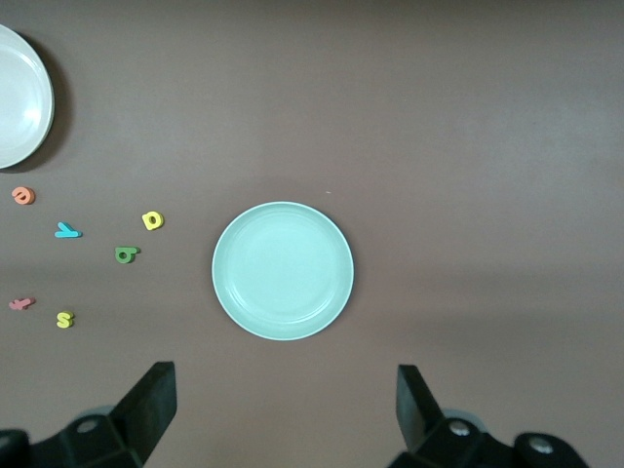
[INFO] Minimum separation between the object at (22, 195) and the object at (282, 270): 11.2 inches
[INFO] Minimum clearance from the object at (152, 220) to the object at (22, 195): 6.6 inches
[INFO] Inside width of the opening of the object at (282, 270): 7.4 inches
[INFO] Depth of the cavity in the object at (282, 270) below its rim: 0.7 inches
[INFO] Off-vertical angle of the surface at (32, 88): 80 deg
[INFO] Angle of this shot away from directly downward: 7 deg
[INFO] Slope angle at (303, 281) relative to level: 0 deg
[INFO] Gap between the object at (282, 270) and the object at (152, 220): 3.6 inches
